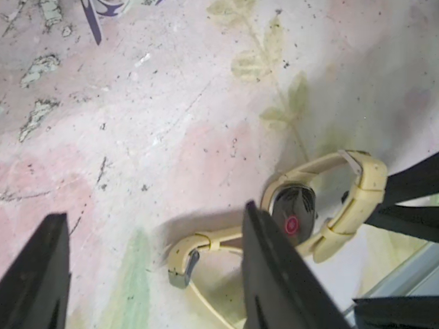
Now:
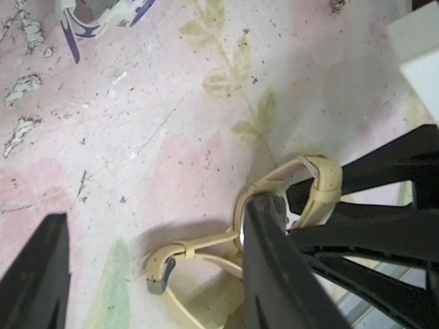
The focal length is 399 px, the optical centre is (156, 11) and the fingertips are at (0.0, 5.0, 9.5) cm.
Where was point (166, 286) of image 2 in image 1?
[189, 279]
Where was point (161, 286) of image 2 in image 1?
[184, 279]
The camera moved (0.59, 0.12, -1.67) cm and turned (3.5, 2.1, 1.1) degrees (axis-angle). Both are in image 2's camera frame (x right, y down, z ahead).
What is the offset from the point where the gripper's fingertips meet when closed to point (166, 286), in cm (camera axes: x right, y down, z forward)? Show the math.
Match in image 1: (189, 279)
Lens distortion: small
With the camera's turn undone = (189, 279) rotated by (-3.5, -2.1, -1.1) degrees = (181, 315)
Disparity in y = 315 − 286 = 29 px
Pixels from centre = 315 − 11 = 304 px
Depth = (focal length × move down − pixels from centre × move ahead) / disparity = (399 × 0.12 − 304 × (-1.67)) / 29 = (47.88 − (-507.68)) / 29 = 555.56 / 29 = 19.2 cm
Right of the camera ≈ 0.5 cm
Down from the camera ≈ 12.4 cm
Offset = (right, down, depth) − fingertips = (0.5, 12.4, 19.2) − (0.0, 5.0, 9.5) = (0.5, 7.4, 9.7) cm
Would closing now pinch that exact spot? no
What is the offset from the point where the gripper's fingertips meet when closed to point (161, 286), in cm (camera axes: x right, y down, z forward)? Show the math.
Match in image 1: (184, 279)
Lens distortion: small
With the camera's turn undone = (184, 279) rotated by (-3.5, -2.1, -1.1) degrees = (176, 315)
Disparity in y = 315 − 286 = 29 px
Pixels from centre = 315 − 11 = 304 px
Depth = (focal length × move down − pixels from centre × move ahead) / disparity = (399 × 0.12 − 304 × (-1.67)) / 29 = (47.88 − (-507.68)) / 29 = 555.56 / 29 = 19.2 cm
Right of the camera ≈ 0.2 cm
Down from the camera ≈ 12.4 cm
Offset = (right, down, depth) − fingertips = (0.2, 12.4, 19.2) − (0.0, 5.0, 9.5) = (0.2, 7.4, 9.7) cm
Would closing now pinch that exact spot? no
